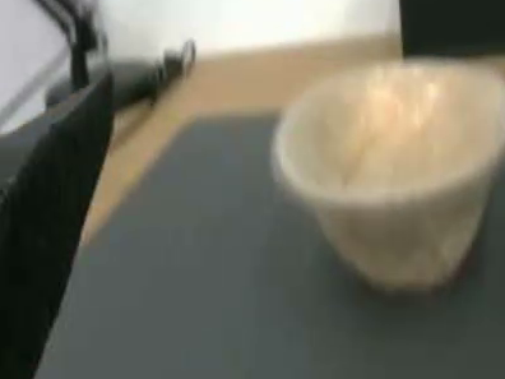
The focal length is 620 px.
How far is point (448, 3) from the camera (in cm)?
72.0
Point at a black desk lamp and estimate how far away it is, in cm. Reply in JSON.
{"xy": [152, 79], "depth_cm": 78.9}
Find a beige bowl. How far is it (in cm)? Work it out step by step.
Pixel: (390, 149)
Opposite edges: (285, 112), (486, 200)
Apparent size = sqrt((486 - 285)**2 + (200 - 112)**2) = 219 px
Real size ~ 13.9 cm
Depth = focal length * real size / apparent size = 620 * 13.9 / 219 = 39.4 cm
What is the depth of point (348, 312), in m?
0.367
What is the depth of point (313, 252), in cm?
42.7
